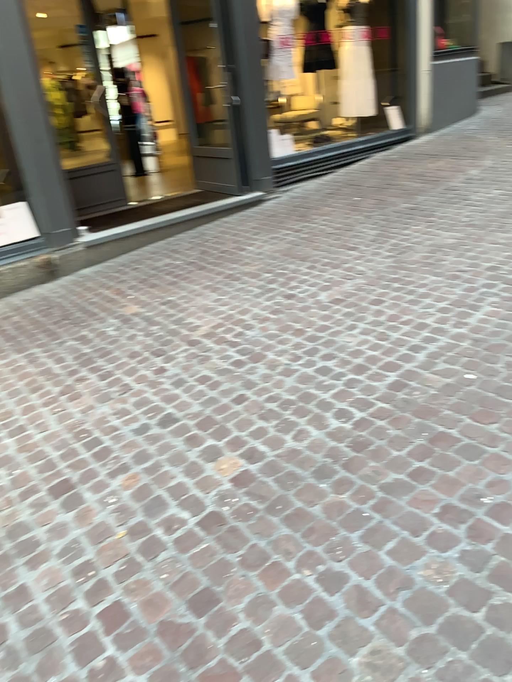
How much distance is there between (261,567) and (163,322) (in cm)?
219

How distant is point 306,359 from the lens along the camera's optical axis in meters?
2.97

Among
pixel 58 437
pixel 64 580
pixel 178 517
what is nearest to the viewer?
pixel 64 580

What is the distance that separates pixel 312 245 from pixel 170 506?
2900mm

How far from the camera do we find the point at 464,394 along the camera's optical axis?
244cm

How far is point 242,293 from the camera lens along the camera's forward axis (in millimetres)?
3959

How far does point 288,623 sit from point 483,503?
0.75 metres

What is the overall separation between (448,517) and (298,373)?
116 centimetres

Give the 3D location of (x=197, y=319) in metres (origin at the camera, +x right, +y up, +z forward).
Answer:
(-0.37, 0.09, 3.68)

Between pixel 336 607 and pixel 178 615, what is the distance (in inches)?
18.4

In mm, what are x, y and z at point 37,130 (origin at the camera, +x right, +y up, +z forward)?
(-1682, 1572, 4398)

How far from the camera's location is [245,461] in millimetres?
2322

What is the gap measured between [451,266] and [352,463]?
2038mm

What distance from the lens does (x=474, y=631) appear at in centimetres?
150

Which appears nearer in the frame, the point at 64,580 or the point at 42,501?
the point at 64,580

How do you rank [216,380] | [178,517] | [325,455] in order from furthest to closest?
[216,380]
[325,455]
[178,517]

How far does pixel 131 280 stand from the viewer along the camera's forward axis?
460cm

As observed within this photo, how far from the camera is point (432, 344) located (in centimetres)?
288

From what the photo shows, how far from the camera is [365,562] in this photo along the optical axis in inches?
69.2

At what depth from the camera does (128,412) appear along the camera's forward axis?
2809 millimetres

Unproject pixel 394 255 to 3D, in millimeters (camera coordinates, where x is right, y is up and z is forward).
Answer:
(1006, 560, 4090)

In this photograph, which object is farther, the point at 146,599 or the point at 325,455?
the point at 325,455

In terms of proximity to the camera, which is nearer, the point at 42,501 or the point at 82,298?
the point at 42,501
